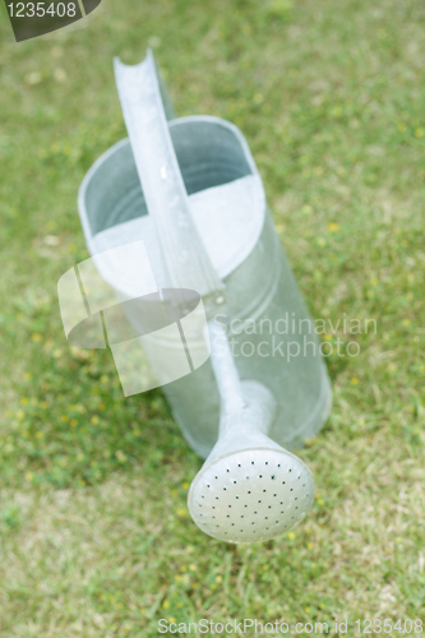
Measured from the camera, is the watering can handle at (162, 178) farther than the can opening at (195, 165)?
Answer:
nope
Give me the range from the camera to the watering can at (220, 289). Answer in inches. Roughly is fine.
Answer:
33 in
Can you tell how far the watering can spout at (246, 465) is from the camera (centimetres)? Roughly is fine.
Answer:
78 cm
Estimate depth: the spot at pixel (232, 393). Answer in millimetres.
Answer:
851 mm
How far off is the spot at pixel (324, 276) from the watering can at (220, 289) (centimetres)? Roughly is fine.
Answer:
41 cm
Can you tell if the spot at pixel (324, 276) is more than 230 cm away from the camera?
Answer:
nope
